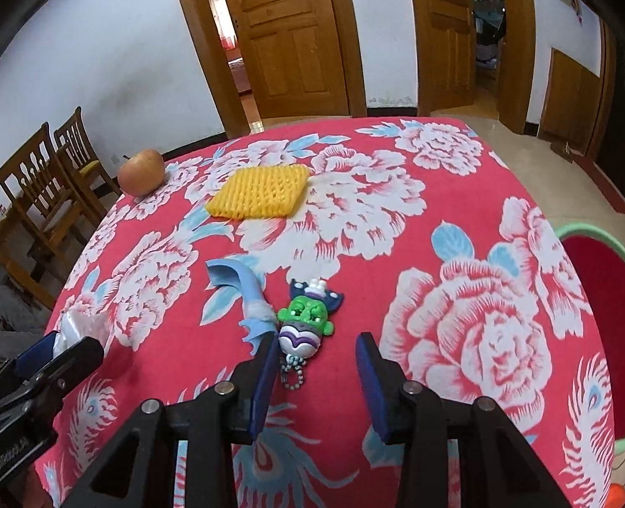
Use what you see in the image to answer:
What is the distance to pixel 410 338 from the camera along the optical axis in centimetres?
12.2

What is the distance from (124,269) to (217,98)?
1672mm

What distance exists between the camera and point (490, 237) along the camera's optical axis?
0.154 meters

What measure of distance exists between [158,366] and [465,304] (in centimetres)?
19.6

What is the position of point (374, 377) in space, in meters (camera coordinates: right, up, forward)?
(0.022, -0.043, 0.080)

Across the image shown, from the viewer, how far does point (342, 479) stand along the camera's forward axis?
0.268 feet

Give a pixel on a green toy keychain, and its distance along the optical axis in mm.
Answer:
[306,323], 120 mm

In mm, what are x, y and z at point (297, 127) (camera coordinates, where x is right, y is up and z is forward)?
(-22, 178, 328)

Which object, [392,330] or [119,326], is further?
[119,326]

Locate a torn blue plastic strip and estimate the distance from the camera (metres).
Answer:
(243, 290), 0.139 metres

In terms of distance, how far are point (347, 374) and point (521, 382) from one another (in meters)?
0.100

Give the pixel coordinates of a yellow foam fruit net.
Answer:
(258, 192)

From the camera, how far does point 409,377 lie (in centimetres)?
10.9

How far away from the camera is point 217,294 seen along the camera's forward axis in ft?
0.536

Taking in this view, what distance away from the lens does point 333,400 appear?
0.358 feet

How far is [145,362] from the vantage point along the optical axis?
137 mm

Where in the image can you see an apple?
(142,172)

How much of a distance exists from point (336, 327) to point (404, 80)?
174.4 centimetres

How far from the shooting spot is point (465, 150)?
23.5cm

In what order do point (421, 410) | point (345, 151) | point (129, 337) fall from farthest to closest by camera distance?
point (345, 151), point (129, 337), point (421, 410)

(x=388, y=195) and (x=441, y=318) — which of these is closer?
(x=441, y=318)
